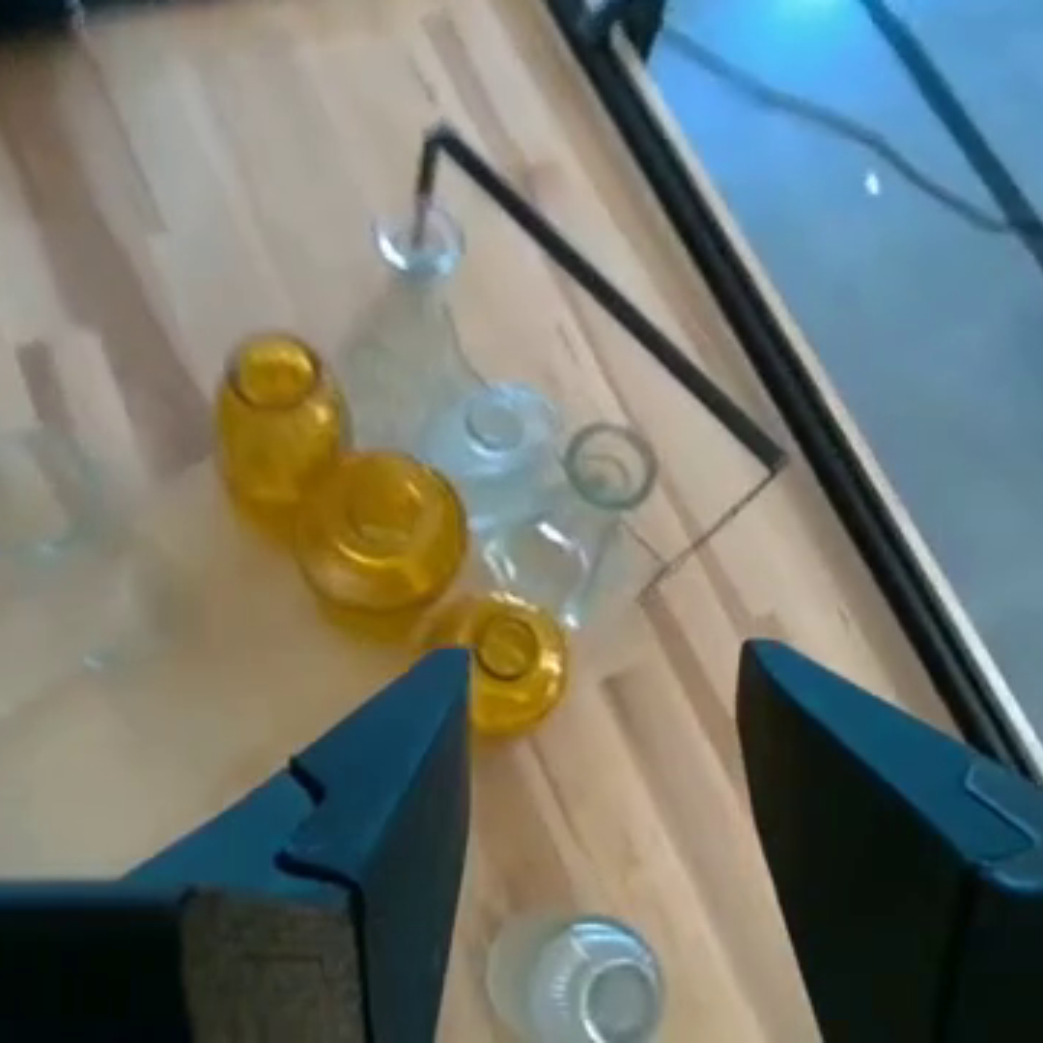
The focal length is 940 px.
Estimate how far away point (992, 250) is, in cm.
185.0
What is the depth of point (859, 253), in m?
1.78
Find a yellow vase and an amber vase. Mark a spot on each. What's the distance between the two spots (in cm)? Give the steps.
Yellow vase: at (511, 635), depth ≈ 36.4 cm
Amber vase: at (380, 525), depth ≈ 37.1 cm
Gap in the image plane ≈ 6.7 cm
Depth gap = 37.1 - 36.4 = 0.7 cm
Total distance = sqrt(gap in the image plane^2 + depth gap^2) = sqrt(6.7^2 + 0.7^2) = 6.7 cm
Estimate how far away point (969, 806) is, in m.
0.07
